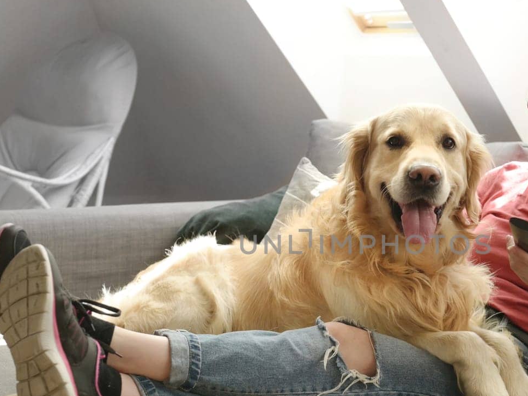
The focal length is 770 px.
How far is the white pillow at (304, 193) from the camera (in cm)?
247.1
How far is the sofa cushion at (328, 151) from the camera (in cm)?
269.3
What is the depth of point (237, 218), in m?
2.527
